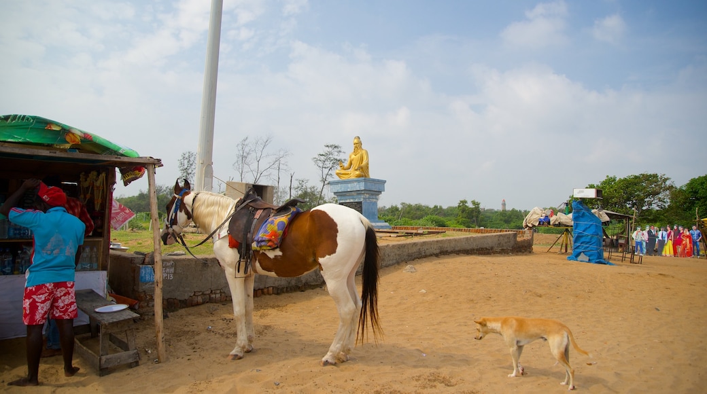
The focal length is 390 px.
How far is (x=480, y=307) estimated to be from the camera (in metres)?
6.71

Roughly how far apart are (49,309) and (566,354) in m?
4.68

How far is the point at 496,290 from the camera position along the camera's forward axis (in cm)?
771

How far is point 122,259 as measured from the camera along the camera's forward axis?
19.4 feet

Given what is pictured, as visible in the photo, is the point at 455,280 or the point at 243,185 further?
the point at 243,185

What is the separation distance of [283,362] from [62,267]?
89.8 inches

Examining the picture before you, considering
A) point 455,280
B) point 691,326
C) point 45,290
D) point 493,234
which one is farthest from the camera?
point 493,234

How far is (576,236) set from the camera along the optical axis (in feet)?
43.3

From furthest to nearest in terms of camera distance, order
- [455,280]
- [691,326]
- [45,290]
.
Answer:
[455,280] > [691,326] > [45,290]

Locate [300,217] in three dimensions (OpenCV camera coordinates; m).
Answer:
(-0.58, 0.23, 4.25)

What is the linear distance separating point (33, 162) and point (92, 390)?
296cm

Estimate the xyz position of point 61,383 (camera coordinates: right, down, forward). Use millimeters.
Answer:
(-2661, 1701, 3520)

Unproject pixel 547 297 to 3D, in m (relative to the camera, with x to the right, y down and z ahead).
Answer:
(3.77, 1.96, 7.49)

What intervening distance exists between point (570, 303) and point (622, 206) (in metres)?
24.2

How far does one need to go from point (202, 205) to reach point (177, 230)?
477 mm

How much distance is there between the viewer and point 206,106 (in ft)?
32.9

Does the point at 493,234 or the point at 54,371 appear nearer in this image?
the point at 54,371

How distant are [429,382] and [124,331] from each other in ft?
11.4

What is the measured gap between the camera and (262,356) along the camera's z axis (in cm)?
421

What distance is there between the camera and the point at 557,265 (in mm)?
10875

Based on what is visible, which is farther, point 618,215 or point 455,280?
point 618,215

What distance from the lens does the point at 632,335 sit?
16.9 feet

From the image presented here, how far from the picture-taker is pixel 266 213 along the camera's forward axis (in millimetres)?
4352
